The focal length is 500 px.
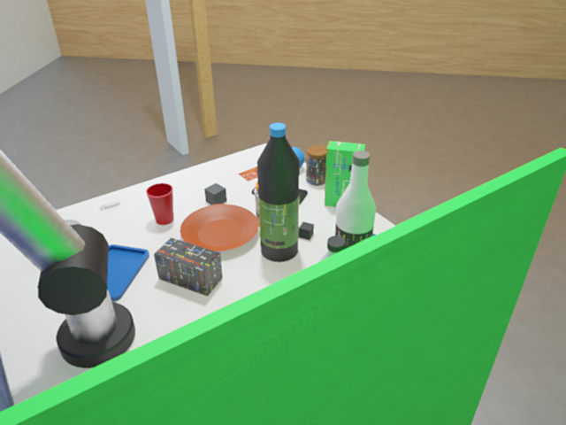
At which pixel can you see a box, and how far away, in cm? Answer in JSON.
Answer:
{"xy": [188, 266], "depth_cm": 100.2}

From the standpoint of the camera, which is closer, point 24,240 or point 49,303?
point 24,240

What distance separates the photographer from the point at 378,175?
2.779 metres

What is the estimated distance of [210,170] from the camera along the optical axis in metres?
1.447

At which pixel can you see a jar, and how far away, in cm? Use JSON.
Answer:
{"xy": [316, 165], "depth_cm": 133.0}

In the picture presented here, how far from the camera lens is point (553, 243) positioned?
7.489 ft

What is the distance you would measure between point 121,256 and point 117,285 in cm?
9.6

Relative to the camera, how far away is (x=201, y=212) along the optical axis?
1.243 metres

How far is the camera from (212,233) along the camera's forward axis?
119.8 cm

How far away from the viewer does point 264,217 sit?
3.474ft

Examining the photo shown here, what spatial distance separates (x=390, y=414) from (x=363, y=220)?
356 millimetres

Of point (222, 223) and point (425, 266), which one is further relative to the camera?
point (222, 223)

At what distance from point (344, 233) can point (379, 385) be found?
287 mm

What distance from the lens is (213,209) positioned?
125.5 cm

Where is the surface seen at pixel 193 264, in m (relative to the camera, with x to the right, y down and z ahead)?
(-0.181, 0.104, 1.005)

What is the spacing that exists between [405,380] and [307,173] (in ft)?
2.138

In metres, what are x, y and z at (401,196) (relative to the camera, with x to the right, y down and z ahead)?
(0.622, -0.086, 2.611)

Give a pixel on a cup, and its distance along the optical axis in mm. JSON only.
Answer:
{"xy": [161, 204], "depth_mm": 1187}

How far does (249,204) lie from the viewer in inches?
51.38

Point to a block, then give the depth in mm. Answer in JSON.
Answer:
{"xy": [306, 230], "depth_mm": 1167}
